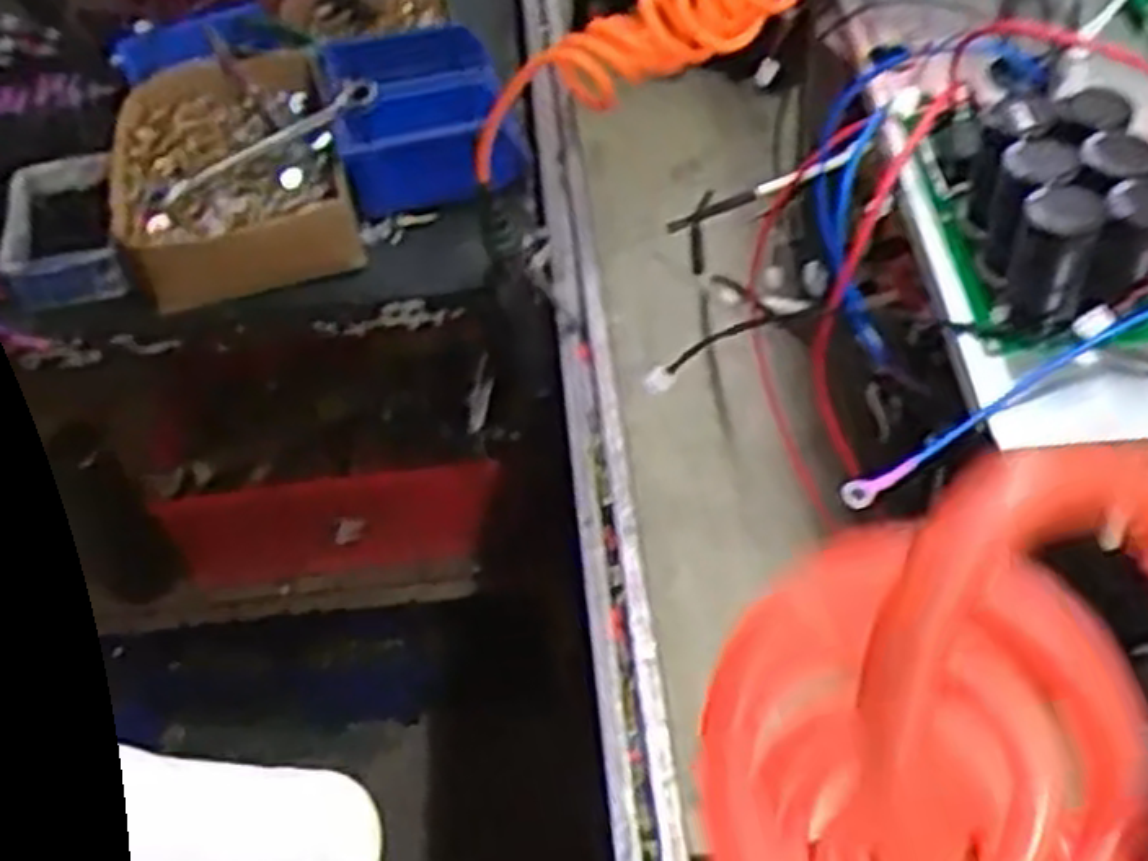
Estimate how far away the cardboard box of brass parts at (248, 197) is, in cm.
101.1
